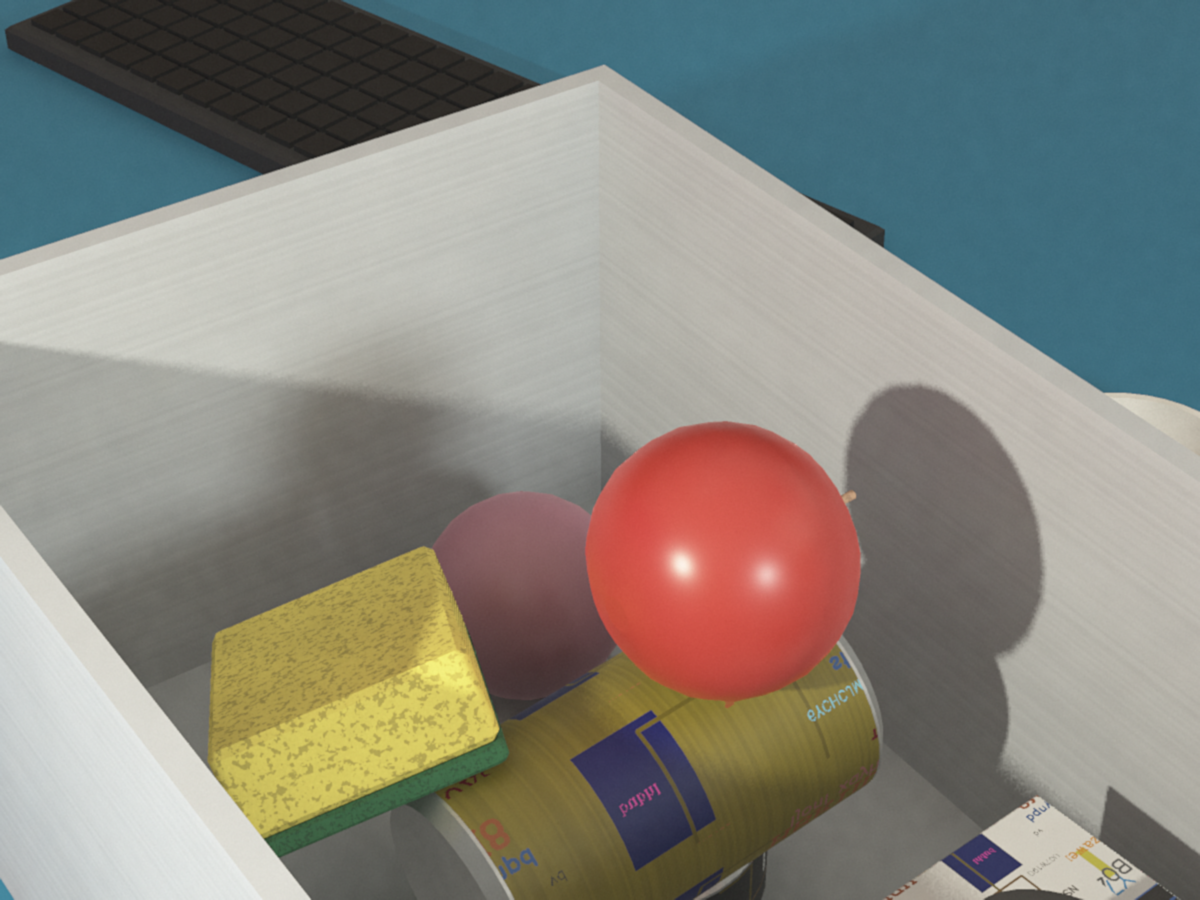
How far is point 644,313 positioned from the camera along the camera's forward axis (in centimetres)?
76.0

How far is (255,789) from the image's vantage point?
56.6cm

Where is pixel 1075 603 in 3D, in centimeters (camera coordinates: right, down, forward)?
(12.8, 4.1, 61.9)

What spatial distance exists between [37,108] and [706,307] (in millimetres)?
476

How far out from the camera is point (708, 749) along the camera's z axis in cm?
58.9

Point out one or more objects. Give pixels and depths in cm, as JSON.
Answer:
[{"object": "ball", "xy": [525, 592], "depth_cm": 70.2}]

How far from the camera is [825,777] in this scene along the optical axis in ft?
1.992

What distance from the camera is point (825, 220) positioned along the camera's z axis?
2.172 feet

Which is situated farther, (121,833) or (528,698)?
(528,698)

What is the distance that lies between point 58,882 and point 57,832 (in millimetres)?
28

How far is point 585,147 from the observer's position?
2.440ft

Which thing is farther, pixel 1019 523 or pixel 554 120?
pixel 554 120

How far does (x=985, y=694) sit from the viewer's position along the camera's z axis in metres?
0.670

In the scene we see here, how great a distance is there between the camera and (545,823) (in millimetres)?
570

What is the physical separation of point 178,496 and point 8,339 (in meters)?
0.088

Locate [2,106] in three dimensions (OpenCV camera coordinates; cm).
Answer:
(-28.2, -16.2, 108.1)

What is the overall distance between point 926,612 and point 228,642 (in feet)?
0.672

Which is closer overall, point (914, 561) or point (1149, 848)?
point (1149, 848)
